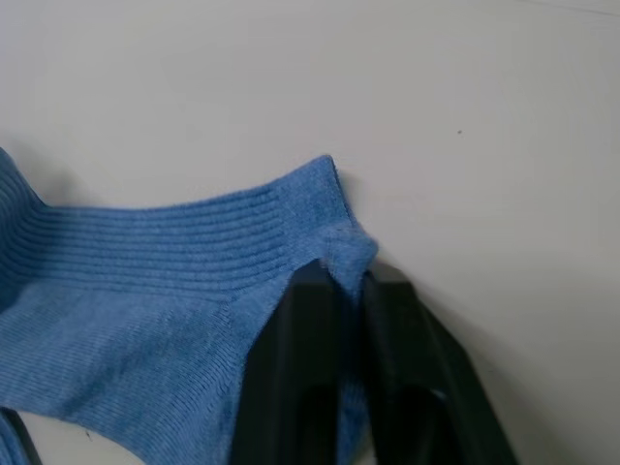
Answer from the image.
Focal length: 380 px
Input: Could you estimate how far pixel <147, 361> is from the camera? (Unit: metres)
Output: It's about 0.105 metres away.
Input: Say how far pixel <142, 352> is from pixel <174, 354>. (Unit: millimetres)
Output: I'd say 9 millimetres.
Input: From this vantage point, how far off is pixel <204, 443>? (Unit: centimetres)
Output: It's about 9.0 centimetres away.
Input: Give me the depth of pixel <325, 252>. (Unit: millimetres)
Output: It's about 97 millimetres away.
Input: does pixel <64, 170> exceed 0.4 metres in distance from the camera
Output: No.
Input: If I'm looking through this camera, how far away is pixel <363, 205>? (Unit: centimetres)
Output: I'd estimate 12.2 centimetres.
